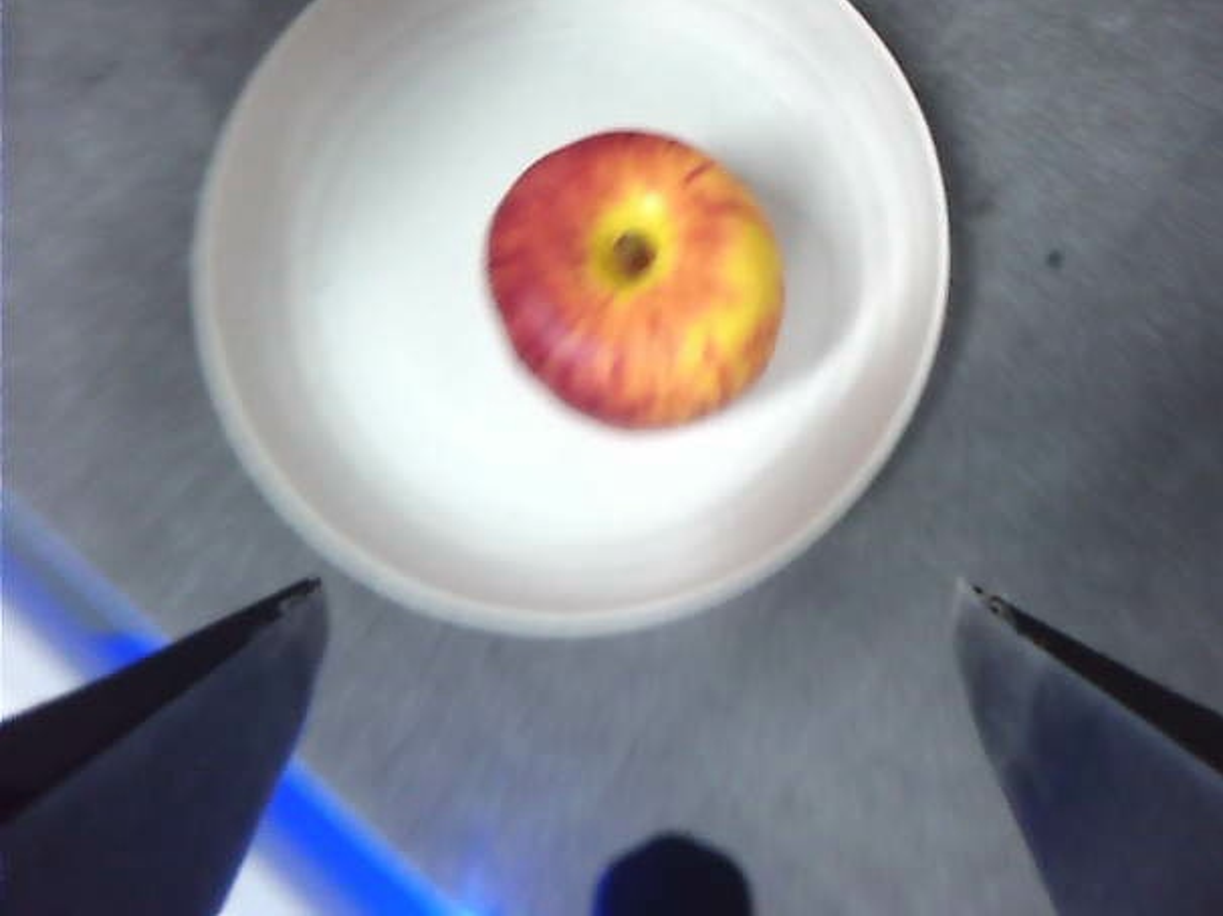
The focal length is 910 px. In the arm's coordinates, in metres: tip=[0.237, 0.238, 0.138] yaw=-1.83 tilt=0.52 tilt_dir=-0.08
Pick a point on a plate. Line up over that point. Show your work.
Plate: at (378, 406)
Where the gripper would land: (696, 582)
Offset right in the picture ≈ -0.095 m
Offset up in the picture ≈ 0.049 m
Picture right, in the arm's axes = (cos(yaw), sin(yaw)) = (cos(-1.83), sin(-1.83)) = (-0.256, -0.967)
Picture up, in the arm's axes = (-sin(yaw), cos(yaw)) = (0.967, -0.256)
Move = offset right × picture right + offset up × picture up = -0.095 × (-0.256, -0.967) + 0.049 × (0.967, -0.256) = (0.072, 0.079) m
Goal = tip + move = (0.237, 0.238) + (0.072, 0.079) = (0.309, 0.317) m
Length of the move = √(0.072² + 0.079²) = 0.107 m
Lined up before moving (within 0.02 m)? 0.107 ≥ 0.02, so no
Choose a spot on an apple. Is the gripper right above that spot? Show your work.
Apple: at (634, 259)
Where the gripper would land: (696, 582)
Offset right in the picture ≈ -0.012 m
Offset up in the picture ≈ 0.071 m
Picture right, in the arm's axes = (cos(yaw), sin(yaw)) = (cos(-1.83), sin(-1.83)) = (-0.256, -0.967)
Picture up, in the arm's axes = (-sin(yaw), cos(yaw)) = (0.967, -0.256)
Move = offset right × picture right + offset up × picture up = -0.012 × (-0.256, -0.967) + 0.071 × (0.967, -0.256) = (0.072, -0.007) m
Goal = tip + move = (0.237, 0.238) + (0.072, -0.007) = (0.309, 0.231) m
Length of the move = √(0.072² + (-0.007)²) = 0.072 m
Lined up (within 0.02 m)? 0.072 ≥ 0.02, so no
